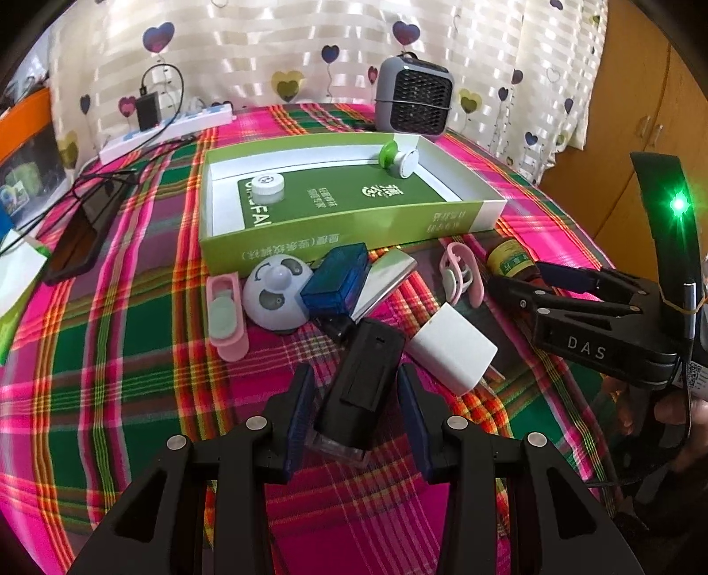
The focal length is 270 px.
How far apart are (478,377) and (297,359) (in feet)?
0.293

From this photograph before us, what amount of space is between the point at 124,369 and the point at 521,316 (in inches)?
10.06

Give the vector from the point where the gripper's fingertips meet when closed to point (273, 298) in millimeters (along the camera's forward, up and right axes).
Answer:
(1, 36, -39)

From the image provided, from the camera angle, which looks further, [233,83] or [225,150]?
[233,83]

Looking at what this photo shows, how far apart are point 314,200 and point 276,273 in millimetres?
104

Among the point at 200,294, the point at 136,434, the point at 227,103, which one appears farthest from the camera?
the point at 227,103

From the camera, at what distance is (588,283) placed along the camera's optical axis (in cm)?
14.7

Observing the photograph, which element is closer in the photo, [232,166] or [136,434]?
[136,434]

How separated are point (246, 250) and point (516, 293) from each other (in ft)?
0.530

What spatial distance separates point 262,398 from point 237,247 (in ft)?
0.262

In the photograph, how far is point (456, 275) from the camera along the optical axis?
16.2 cm

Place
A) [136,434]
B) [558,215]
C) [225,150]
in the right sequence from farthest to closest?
[558,215] → [225,150] → [136,434]

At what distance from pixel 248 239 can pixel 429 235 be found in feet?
0.429

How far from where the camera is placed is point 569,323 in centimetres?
9.6

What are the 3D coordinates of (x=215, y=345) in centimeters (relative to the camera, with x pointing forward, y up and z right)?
(10.9, -2.0, -6.1)

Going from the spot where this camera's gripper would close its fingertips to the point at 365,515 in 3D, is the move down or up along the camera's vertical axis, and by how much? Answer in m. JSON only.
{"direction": "down", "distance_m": 0.056}

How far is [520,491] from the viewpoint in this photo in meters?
0.052

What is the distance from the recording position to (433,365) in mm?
127

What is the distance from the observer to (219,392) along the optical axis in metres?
0.115

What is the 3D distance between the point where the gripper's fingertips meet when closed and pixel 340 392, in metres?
0.026

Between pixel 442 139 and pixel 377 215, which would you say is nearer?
pixel 377 215

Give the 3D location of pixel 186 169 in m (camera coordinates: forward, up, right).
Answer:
(0.240, 0.149, -0.188)

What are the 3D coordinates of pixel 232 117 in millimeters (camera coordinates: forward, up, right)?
(375, 331, -218)

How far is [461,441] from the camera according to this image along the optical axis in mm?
67

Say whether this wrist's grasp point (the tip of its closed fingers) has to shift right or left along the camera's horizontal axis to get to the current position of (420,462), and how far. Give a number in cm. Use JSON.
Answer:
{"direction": "right", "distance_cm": 2.1}

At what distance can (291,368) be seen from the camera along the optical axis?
0.129 meters

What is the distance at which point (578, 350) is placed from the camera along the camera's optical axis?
93 millimetres
